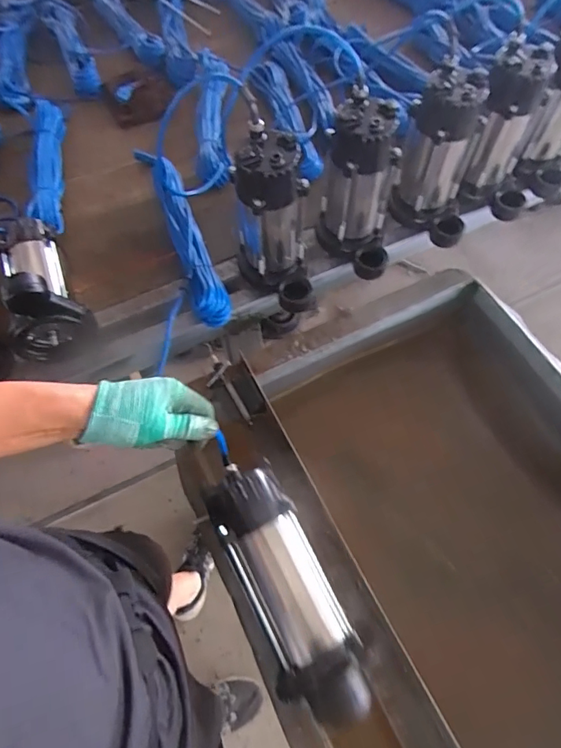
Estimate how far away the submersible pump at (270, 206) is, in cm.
68.2
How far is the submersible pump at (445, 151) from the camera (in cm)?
74.1
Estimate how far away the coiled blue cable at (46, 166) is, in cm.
89.2
